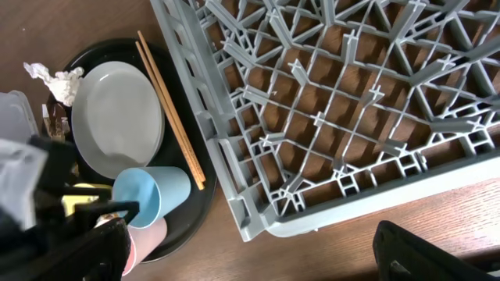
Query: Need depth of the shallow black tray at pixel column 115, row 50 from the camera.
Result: 41.0 centimeters
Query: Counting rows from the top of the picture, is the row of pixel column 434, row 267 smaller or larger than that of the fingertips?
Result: Larger
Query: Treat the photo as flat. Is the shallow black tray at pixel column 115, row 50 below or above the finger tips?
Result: Above
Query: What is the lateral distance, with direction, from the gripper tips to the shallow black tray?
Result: 21.9 centimeters to the left
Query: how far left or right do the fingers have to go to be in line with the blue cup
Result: 11.3 centimeters to the left
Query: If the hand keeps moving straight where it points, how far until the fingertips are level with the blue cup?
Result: 18.2 centimeters
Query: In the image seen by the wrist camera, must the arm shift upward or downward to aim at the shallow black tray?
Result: Up
